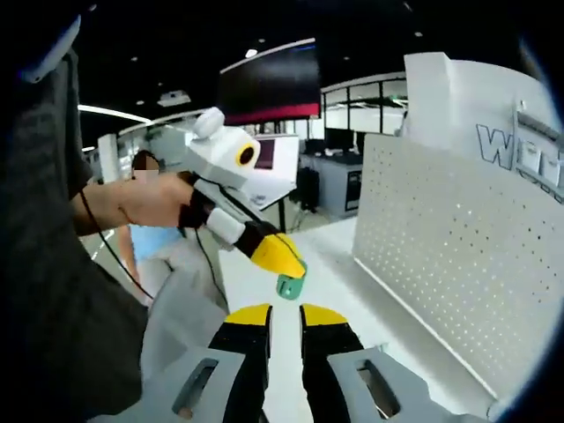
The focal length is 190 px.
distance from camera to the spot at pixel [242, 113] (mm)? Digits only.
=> 756
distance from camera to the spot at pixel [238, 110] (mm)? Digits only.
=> 762
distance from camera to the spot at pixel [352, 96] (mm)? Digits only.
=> 3537
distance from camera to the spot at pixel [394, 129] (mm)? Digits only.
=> 2871
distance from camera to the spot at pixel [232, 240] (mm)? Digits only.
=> 154
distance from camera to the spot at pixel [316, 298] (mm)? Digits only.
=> 430
